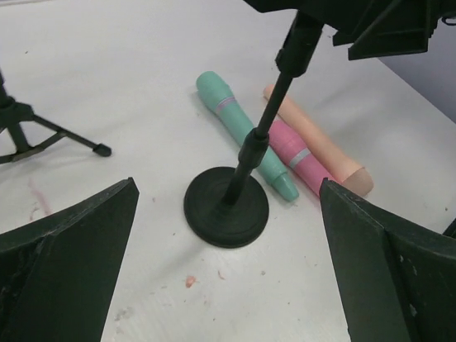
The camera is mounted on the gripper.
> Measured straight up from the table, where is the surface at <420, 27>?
23.2 cm.
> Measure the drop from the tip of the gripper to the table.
24.6 cm.
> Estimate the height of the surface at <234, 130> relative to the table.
2.2 cm.
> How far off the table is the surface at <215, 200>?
1.6 cm.
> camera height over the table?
37.4 cm.
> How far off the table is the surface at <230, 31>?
0.0 cm.
